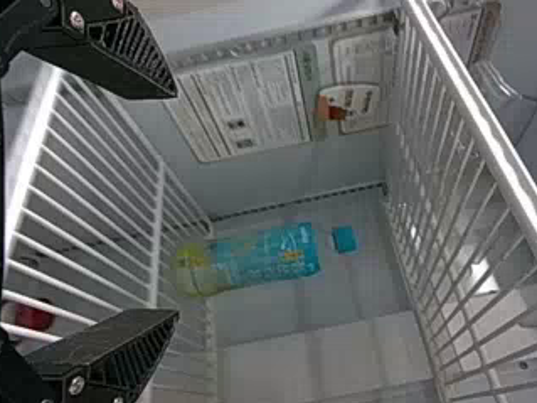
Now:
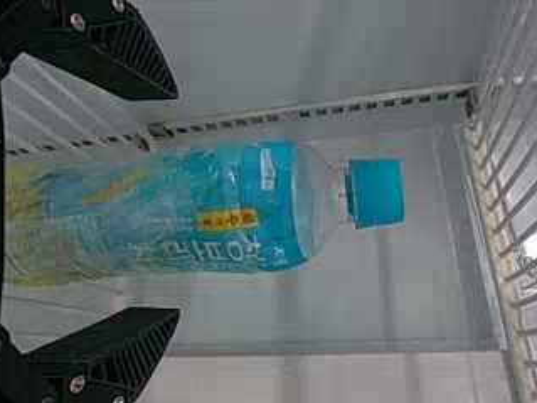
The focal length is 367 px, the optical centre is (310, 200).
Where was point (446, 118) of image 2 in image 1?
[374, 198]
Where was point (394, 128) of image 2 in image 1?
[348, 204]
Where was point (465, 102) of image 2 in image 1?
[381, 189]
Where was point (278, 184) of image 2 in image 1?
[309, 240]
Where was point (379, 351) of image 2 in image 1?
[354, 322]
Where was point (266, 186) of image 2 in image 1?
[305, 241]
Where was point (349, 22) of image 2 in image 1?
[321, 162]
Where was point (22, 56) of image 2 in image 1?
[174, 193]
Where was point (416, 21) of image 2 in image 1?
[352, 158]
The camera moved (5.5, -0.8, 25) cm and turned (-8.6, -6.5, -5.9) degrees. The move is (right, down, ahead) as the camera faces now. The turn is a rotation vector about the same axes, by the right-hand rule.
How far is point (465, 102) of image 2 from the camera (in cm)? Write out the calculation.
Match in image 1: (381, 189)
Lens distortion: small
Corrected for the turn = (381, 189) rotated by (8.6, 6.5, 5.9) degrees = (430, 142)
Shift in y = 142 - 102 = 40 px
Pixels from centre = 142 - 200 = -58 px
Depth = (focal length · move down - pixels from centre · move ahead) / shift = (367 · (-0.8) - (-58) · 25) / 40 = (-293.6 - (-1450)) / 40 = 1156.4 / 40 = 28.9 cm
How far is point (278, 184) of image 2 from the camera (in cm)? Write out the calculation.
Match in image 1: (309, 240)
Lens distortion: small
Corrected for the turn = (309, 240) rotated by (8.6, 6.5, 5.9) degrees = (349, 187)
Shift in x = 349 - 278 = 71 px
Pixels from centre = 349 - 310 = 39 px
Depth = (focal length · move right - pixels from centre · move ahead) / shift = (367 · 5.5 - 39 · 25) / 71 = (2018.5 - 975) / 71 = 1043.5 / 71 = 14.7 cm
